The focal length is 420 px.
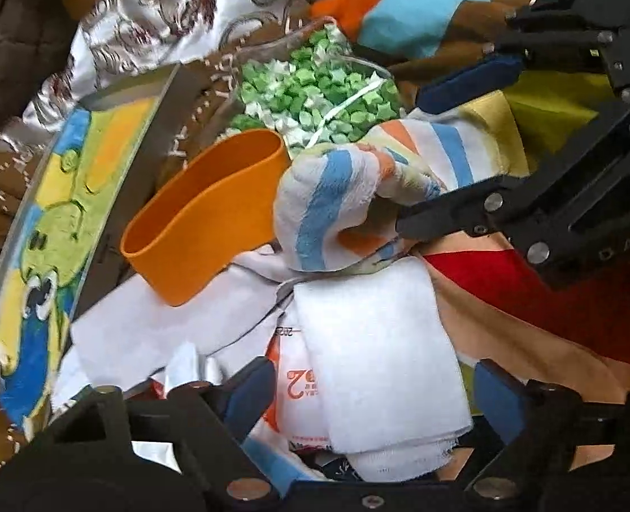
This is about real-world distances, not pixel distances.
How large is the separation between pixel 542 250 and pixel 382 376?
0.091m

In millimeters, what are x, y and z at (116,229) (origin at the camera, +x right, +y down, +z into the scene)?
(-169, -23, 329)

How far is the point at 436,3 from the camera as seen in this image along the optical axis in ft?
0.836

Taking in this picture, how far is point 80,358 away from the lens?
19.6 centimetres

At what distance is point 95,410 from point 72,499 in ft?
0.127

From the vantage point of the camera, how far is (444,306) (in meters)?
0.204

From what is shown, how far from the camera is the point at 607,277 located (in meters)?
0.172

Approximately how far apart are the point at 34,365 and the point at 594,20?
51.1 cm

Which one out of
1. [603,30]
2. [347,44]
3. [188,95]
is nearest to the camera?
[603,30]

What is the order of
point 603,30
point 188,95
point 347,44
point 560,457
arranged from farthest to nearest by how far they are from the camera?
point 188,95 > point 347,44 > point 603,30 > point 560,457

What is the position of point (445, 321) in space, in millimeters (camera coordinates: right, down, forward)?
(65, 33, 202)

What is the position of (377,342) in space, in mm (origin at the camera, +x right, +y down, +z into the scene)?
(26, 37, 176)

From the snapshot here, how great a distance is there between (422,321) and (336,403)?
0.170ft

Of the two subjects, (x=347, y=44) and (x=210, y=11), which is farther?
(x=210, y=11)

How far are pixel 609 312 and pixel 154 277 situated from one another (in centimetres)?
22.1

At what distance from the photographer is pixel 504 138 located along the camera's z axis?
219 mm

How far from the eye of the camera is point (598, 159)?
3.77 inches

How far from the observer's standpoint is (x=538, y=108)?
0.219 meters

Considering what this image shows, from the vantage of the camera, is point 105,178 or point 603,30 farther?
point 105,178

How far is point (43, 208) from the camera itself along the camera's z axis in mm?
465

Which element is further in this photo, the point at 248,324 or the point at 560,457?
the point at 248,324

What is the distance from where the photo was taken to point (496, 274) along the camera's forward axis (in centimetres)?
19.9

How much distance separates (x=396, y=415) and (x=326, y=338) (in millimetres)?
44
